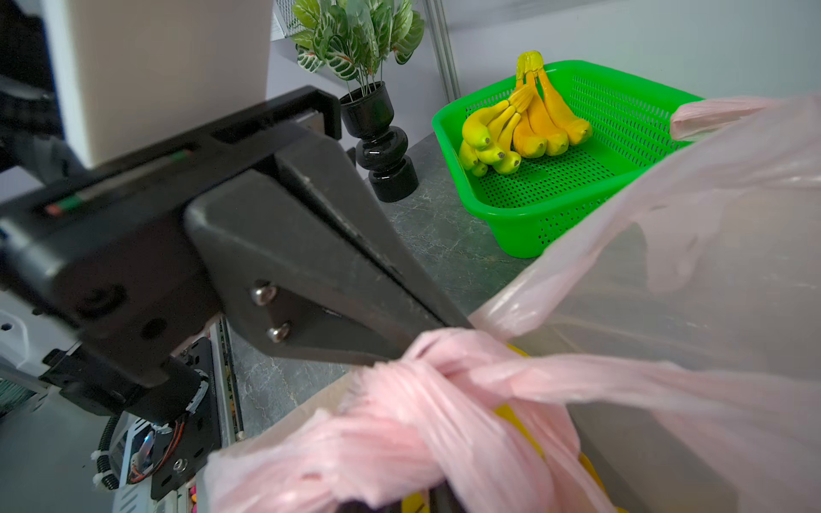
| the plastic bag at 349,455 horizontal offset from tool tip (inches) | left by 0.5 |
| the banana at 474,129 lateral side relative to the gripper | right |
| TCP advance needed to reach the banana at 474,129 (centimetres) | 39.3 |
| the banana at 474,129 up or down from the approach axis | up |
